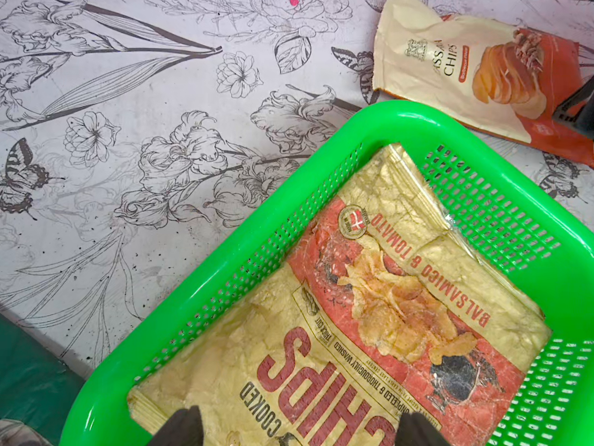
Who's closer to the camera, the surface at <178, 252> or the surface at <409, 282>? surface at <409, 282>
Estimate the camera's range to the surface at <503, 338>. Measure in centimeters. 27.5
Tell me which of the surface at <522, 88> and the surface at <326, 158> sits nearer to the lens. surface at <326, 158>
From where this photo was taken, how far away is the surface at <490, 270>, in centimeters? 29.5
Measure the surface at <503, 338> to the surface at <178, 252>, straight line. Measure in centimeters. 30.1
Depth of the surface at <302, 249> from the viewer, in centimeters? 28.0
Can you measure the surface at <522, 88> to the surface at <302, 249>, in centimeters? 36.6
